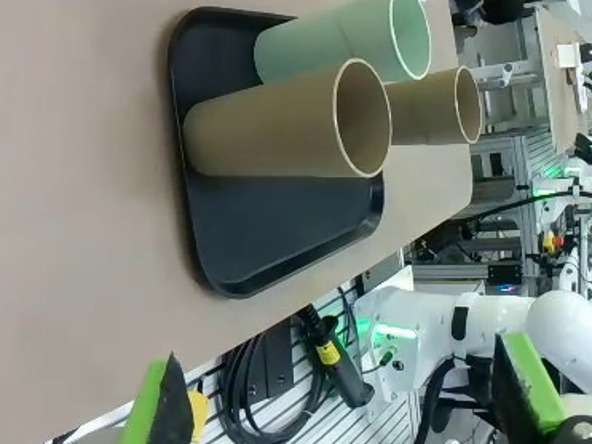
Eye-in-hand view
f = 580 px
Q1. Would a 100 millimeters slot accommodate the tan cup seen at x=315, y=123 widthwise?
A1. Yes.

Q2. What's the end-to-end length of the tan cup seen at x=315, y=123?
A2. Roughly 167 millimeters.

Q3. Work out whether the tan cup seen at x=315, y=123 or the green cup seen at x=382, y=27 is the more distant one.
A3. My answer is the green cup.

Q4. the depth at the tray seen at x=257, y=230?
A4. That's 549 millimeters.

